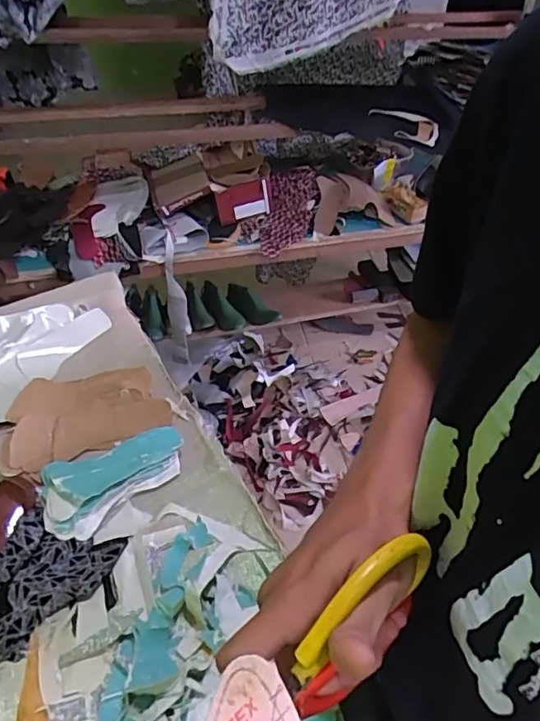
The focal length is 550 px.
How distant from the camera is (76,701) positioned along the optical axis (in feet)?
1.964

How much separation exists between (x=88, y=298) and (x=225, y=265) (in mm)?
447

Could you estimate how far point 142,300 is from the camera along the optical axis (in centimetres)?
176.9

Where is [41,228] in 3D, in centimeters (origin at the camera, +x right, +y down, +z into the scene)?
(-52.3, -30.5, 127.6)

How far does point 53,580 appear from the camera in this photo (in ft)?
2.211

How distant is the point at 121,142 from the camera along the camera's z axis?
1311mm

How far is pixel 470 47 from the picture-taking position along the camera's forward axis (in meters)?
1.215

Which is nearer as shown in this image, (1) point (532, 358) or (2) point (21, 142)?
(1) point (532, 358)

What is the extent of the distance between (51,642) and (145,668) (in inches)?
4.47

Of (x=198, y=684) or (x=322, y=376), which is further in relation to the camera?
(x=322, y=376)

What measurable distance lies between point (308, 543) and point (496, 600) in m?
0.106

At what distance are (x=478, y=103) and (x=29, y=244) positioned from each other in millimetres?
1239

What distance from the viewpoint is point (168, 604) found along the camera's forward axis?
0.637 m

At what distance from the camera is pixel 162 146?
1424mm

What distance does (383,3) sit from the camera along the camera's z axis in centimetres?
109.0

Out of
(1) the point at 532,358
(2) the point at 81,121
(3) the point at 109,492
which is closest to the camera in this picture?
(1) the point at 532,358

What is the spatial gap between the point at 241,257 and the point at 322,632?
3.810 feet

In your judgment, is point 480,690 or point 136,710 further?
point 136,710

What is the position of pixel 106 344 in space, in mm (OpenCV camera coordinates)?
(-280, -29, 959)

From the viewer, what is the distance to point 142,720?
57.4 centimetres

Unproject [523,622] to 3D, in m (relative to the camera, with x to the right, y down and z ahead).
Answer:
(0.115, 0.118, 0.247)

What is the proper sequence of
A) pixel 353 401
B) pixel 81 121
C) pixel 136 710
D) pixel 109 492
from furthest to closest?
1. pixel 353 401
2. pixel 81 121
3. pixel 109 492
4. pixel 136 710

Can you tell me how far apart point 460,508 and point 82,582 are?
51.6cm
